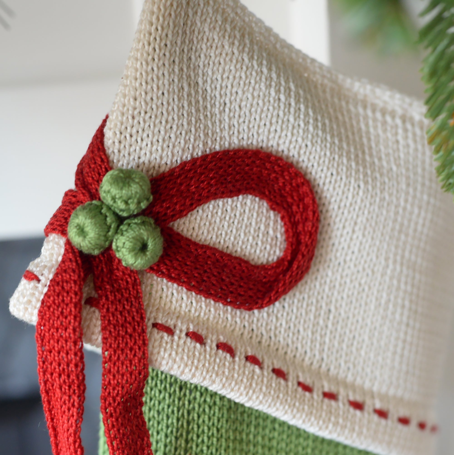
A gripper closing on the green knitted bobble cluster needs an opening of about 0.040 m.
